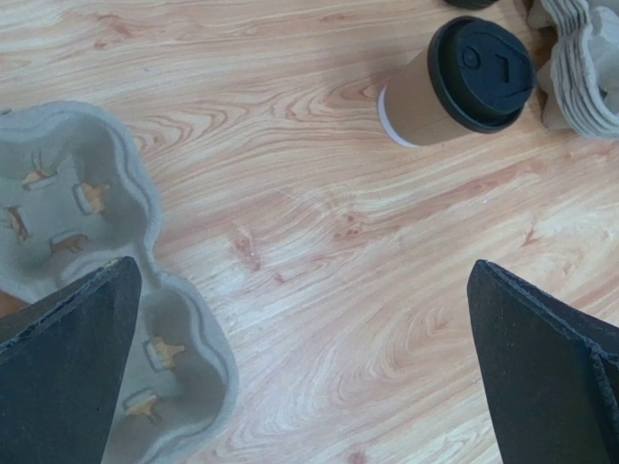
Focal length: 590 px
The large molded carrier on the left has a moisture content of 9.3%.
> what is distance between pixel [444, 375] and pixel [417, 376]
I need it in inches. Reply in plain English.
The Euclidean distance from pixel [444, 375] to pixel [417, 376] measures 1.0 in.
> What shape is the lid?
The lid is round.
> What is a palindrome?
A palindrome is a word or phrase that reads the same forwards and backwards.
> Compared with the takeout coffee at [459, 79], is pixel [417, 376] closer to the camera?
No.
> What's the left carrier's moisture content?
9.3%
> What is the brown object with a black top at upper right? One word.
Cup
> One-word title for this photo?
Takeaway
> Tell me the distance from the viewpoint to pixel [271, 199]. I need it in inches. Reply in plain English.
The range from the camera to pixel [271, 199] is 17.1 in.
> Any idea how far the takeout coffee at [459, 79] is from pixel [124, 331], in inches? Reply in plain English.
A straight line from the takeout coffee at [459, 79] to pixel [124, 331] would be 12.9 in long.
